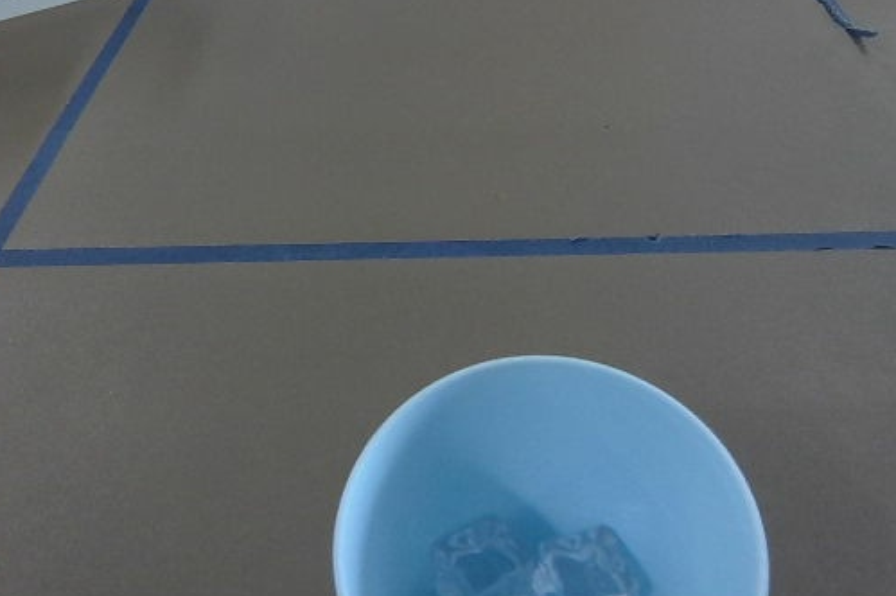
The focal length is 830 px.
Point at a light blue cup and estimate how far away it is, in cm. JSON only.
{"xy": [562, 444], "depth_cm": 19.7}
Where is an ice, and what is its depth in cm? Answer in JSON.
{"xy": [482, 568], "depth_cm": 20.1}
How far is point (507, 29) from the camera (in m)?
0.465
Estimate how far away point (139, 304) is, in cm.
31.3
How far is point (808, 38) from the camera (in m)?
0.452
